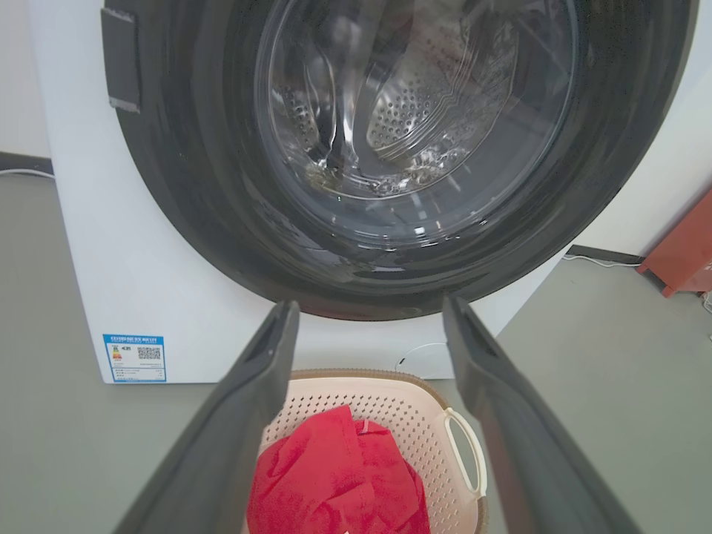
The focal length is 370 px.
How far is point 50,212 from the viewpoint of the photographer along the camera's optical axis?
0.676 meters

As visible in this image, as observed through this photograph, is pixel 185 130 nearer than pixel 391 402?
Yes

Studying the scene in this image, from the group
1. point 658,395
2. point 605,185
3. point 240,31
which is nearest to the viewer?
point 240,31

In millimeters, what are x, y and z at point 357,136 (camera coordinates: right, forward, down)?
(1, 361, -133)

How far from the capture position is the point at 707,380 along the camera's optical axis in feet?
2.618

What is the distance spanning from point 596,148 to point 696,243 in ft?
3.334

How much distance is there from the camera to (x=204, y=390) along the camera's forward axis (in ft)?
1.685

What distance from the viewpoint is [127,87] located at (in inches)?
9.75

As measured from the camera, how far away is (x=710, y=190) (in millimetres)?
975

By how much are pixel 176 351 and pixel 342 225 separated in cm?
27.2

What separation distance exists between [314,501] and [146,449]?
8.40 inches

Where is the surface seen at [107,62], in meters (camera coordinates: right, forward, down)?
(-0.164, 0.236, -0.135)

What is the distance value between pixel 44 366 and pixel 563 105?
0.691 m

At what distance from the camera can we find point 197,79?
26.4 centimetres

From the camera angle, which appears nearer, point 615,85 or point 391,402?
point 615,85

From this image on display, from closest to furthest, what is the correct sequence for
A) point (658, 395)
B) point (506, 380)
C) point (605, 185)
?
1. point (506, 380)
2. point (605, 185)
3. point (658, 395)

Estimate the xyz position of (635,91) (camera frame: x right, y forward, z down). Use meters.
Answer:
(0.252, 0.301, -0.159)

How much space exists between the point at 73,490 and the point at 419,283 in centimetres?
43.5

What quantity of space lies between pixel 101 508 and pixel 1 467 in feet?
0.390

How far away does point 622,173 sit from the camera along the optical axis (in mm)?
352

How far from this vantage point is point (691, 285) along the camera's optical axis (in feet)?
3.410

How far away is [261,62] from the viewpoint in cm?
28.3

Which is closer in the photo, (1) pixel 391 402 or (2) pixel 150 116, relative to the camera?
(2) pixel 150 116
